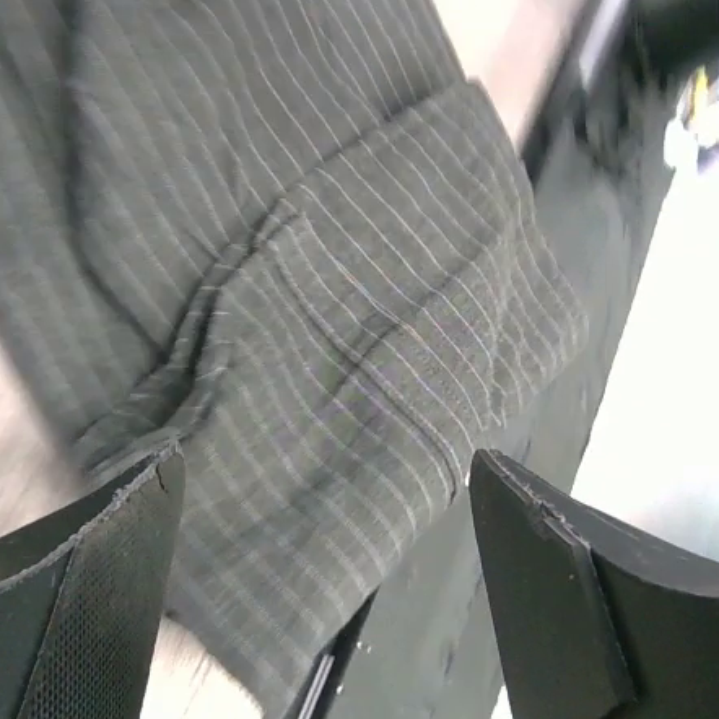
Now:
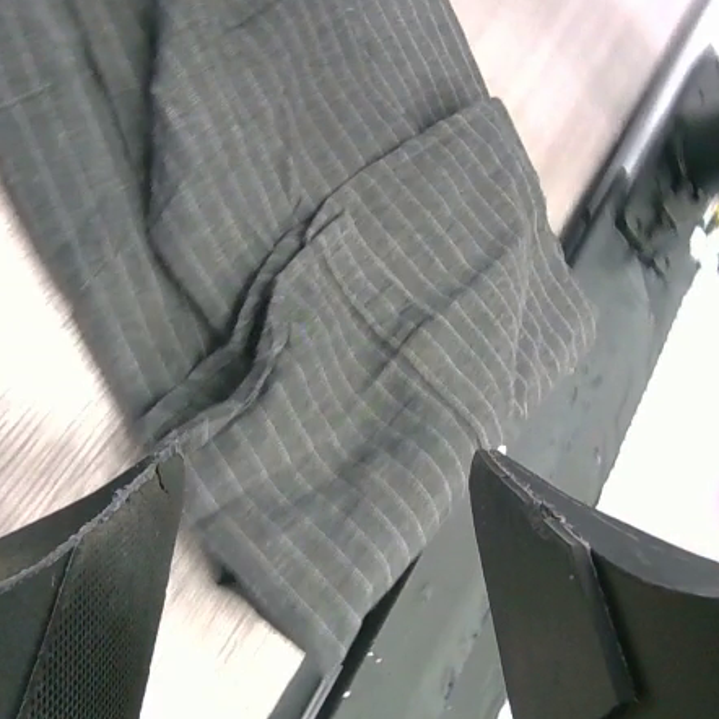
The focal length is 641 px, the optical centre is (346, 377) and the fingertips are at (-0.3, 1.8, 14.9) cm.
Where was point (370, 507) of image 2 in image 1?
[323, 539]
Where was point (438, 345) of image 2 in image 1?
[402, 359]
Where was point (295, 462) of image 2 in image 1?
[243, 490]
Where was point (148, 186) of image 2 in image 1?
[72, 189]
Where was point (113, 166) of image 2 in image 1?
[30, 169]
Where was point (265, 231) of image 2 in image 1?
[208, 237]
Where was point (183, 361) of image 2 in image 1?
[121, 380]
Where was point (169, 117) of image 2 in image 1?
[89, 113]
